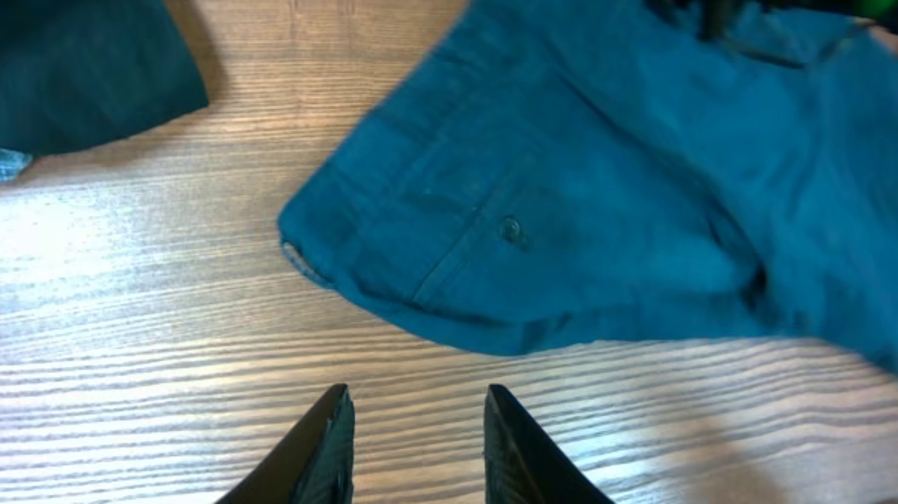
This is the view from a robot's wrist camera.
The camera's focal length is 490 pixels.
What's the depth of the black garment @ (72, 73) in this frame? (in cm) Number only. 22.9
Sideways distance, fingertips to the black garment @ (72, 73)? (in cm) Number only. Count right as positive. -16.7
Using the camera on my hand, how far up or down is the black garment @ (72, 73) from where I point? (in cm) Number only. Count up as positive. 4.1
